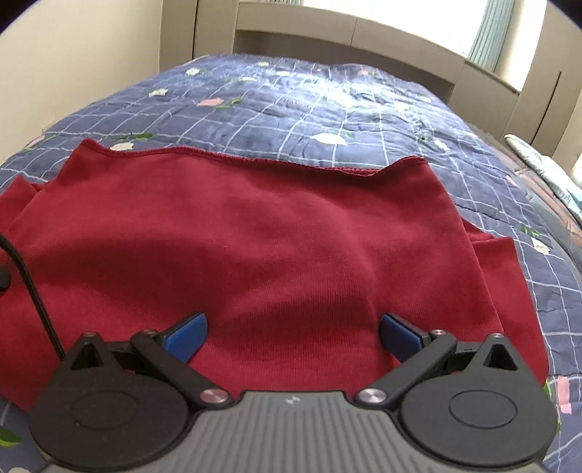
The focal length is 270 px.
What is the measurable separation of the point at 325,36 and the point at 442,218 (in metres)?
1.552

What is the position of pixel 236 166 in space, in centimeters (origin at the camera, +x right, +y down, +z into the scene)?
(-5.5, -8.3, 24.3)

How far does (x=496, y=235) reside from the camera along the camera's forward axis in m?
0.259

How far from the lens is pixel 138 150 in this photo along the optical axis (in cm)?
27.3

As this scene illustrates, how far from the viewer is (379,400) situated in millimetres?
55

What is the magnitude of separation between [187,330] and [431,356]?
95mm

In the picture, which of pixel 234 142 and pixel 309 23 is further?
pixel 309 23

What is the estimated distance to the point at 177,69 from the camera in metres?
0.633

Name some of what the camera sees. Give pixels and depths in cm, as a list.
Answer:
- plain dark red knit garment (276, 226): 19.9 cm

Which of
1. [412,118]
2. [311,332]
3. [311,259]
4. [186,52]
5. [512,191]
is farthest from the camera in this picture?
[186,52]

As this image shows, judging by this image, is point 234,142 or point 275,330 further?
point 234,142

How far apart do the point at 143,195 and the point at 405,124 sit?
1.594 ft

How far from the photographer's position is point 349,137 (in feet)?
1.221

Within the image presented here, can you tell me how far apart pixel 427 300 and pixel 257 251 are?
117 millimetres

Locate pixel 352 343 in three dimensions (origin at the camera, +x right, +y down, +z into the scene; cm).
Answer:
(3.2, 5.0, 14.2)

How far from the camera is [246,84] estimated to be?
1.743 ft

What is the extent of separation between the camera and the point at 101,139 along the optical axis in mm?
288

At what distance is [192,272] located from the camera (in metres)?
0.154
